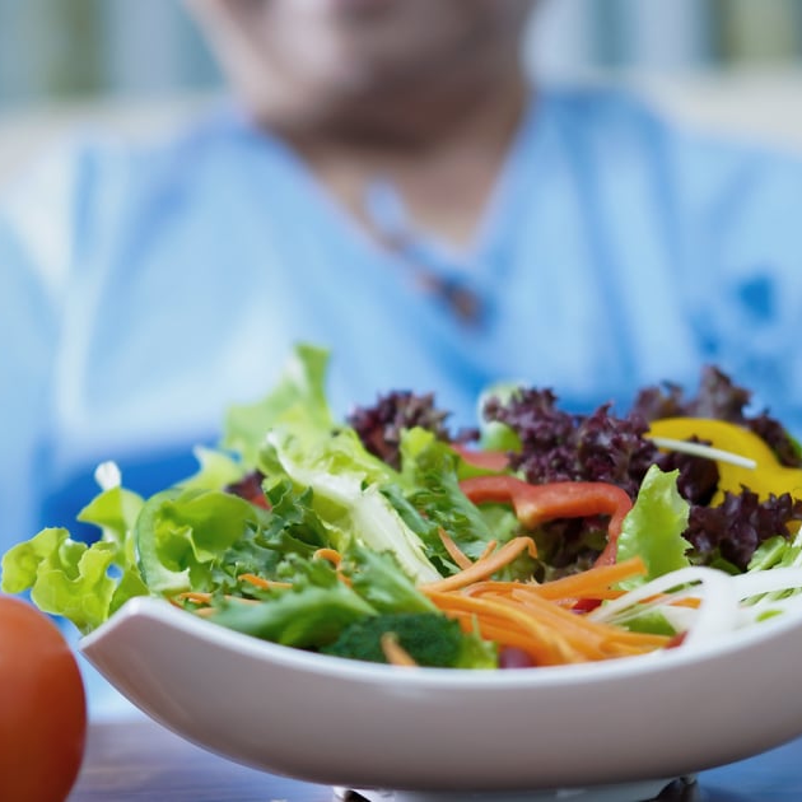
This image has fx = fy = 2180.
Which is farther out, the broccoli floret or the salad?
The salad

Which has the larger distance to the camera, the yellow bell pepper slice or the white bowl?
The yellow bell pepper slice

